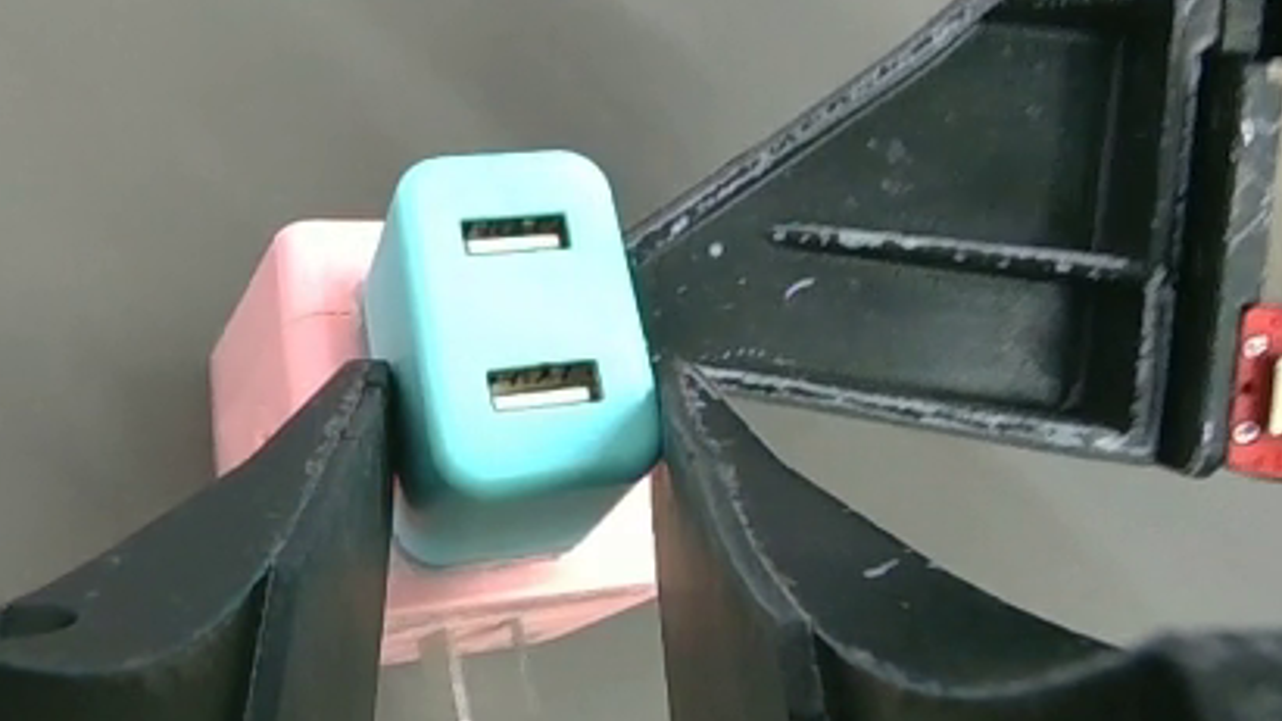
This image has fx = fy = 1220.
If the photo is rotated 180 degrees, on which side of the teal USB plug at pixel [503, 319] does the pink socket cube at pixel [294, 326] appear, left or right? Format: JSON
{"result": "right"}

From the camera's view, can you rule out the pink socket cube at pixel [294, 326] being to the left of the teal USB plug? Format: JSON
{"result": "no"}

